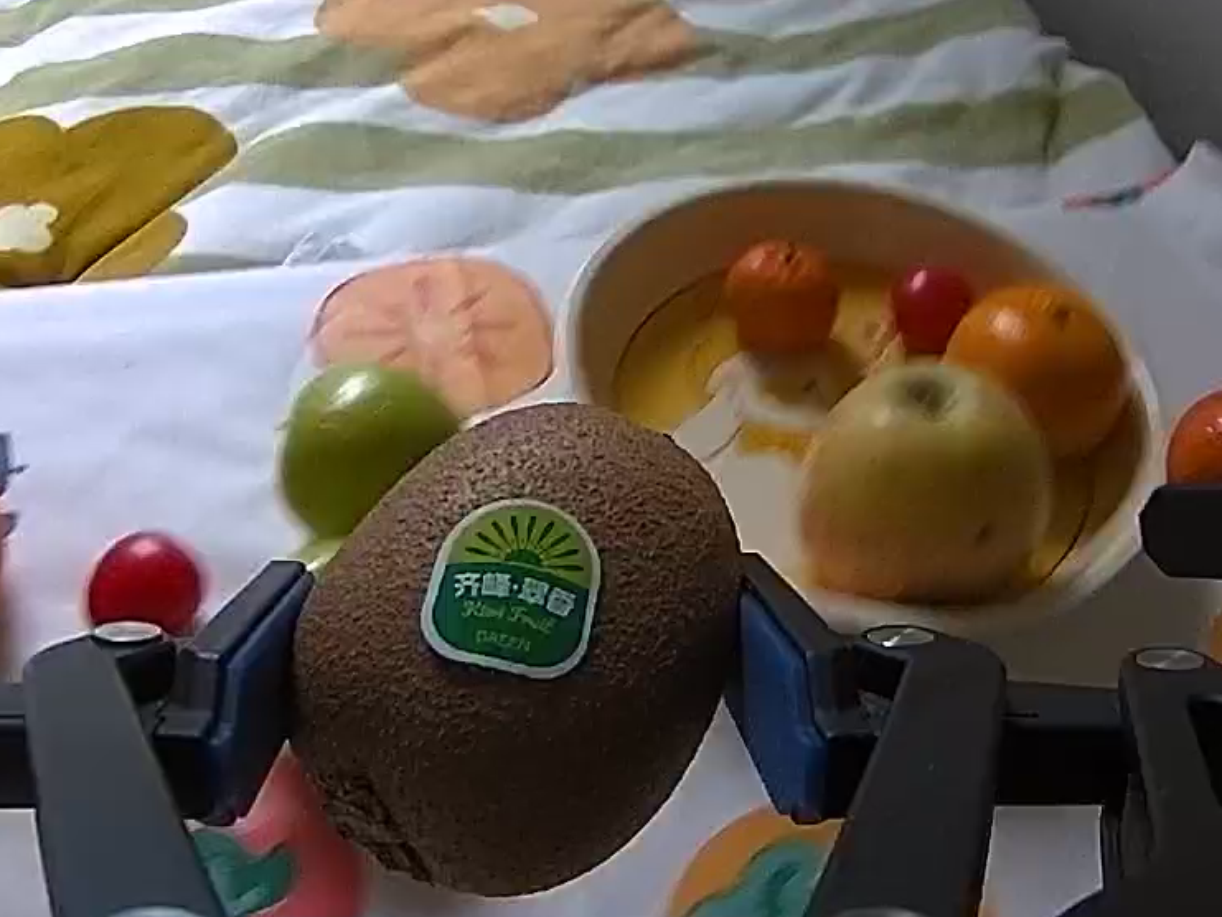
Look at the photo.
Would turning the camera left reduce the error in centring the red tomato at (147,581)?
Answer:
yes
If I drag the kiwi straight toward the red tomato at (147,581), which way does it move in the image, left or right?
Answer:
left
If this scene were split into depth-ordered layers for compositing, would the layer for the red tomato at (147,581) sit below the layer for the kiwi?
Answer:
yes
